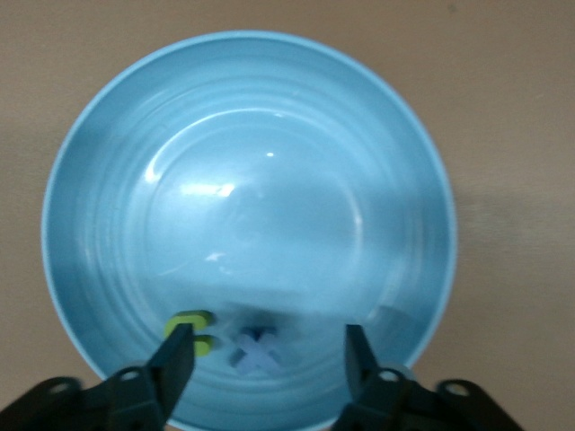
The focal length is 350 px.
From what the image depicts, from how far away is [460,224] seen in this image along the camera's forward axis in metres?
0.193

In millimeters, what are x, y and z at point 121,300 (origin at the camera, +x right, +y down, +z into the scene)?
(-90, 43, 186)

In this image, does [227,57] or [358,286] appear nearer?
[227,57]

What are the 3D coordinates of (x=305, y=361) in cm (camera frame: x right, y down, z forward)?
(0.8, 7.8, 19.0)

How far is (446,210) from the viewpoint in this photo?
16.4 cm

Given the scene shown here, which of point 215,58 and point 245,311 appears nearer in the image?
point 215,58

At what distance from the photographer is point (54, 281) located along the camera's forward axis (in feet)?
0.550

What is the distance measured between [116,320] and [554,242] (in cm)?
24.5

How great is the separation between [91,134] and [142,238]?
5.7 centimetres

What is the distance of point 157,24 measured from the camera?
185 millimetres

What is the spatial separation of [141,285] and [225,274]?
4.5 cm

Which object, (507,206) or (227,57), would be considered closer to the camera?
(227,57)

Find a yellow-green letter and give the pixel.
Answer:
[191,318]

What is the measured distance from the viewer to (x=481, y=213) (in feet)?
0.633

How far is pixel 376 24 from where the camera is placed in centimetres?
18.5

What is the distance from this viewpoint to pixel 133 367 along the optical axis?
0.113 m

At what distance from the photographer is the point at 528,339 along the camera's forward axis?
19.9cm

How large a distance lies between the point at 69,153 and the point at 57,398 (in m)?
0.112
